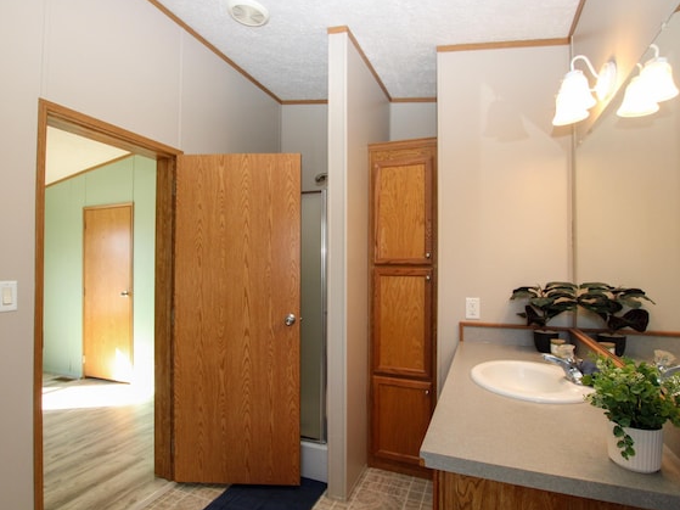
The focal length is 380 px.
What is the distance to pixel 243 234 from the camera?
2.12 metres

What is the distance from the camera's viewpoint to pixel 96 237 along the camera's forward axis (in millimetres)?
4097

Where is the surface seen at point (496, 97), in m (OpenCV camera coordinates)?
(0.88, -0.88, 2.13)

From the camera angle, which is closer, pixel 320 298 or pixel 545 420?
pixel 545 420

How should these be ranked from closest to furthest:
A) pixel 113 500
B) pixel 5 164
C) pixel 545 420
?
1. pixel 545 420
2. pixel 5 164
3. pixel 113 500

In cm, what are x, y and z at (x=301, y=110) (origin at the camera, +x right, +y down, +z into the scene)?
(-33, -121, 315)

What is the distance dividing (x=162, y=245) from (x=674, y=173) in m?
2.23

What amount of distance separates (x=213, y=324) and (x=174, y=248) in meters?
0.49

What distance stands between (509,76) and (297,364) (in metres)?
2.00

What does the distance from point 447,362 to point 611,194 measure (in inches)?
45.9

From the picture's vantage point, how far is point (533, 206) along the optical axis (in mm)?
2059

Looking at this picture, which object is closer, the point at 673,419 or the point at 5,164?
the point at 673,419

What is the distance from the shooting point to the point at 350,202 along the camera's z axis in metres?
2.12

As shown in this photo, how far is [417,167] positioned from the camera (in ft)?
7.72

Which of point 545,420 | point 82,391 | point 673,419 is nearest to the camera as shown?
point 673,419

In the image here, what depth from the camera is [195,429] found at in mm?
2116

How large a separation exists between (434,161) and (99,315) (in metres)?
3.84

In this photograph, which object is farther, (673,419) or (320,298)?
(320,298)

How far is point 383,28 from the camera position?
2.10 meters

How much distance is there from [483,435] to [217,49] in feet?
8.13

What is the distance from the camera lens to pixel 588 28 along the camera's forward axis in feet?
5.84

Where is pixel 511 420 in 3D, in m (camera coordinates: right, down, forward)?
(0.47, 0.46, 1.05)

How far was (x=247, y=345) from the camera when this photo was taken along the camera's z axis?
6.96ft
